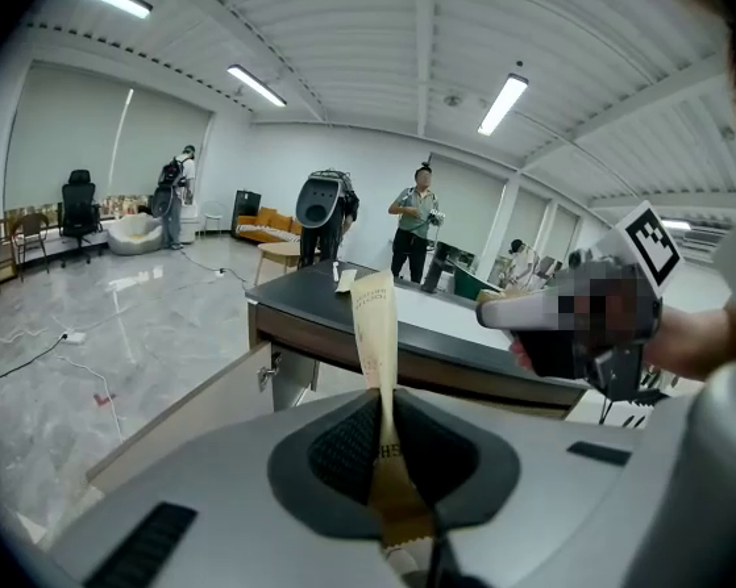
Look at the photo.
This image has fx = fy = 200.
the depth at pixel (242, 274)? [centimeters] 226.9 cm from the camera.
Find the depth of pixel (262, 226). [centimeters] About 362.5 cm from the camera.
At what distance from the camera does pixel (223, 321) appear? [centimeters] 139.7 cm or so.
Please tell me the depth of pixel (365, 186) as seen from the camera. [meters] 3.481 m.
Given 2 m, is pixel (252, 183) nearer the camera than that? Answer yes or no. No.
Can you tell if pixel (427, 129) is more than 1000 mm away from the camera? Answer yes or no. Yes.
